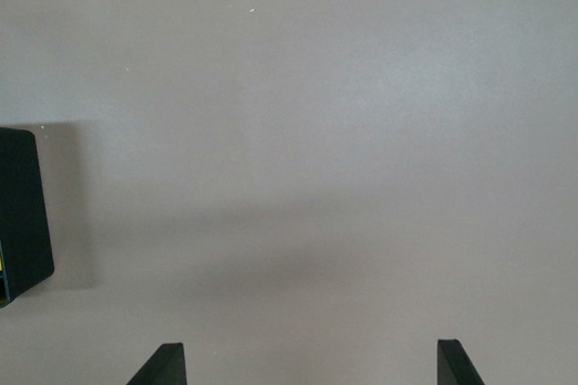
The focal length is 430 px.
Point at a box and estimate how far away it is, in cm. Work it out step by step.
Pixel: (17, 214)
Edge pixels: (18, 128), (18, 295)
Apparent size = 295 - 128 = 167 px
Actual size: about 22.5 cm
Depth = focal length * actual size / apparent size = 430 * 22.5 / 167 = 57.9 cm
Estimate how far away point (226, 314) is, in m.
0.657
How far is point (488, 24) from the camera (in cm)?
58.5
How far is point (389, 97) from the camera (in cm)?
60.3
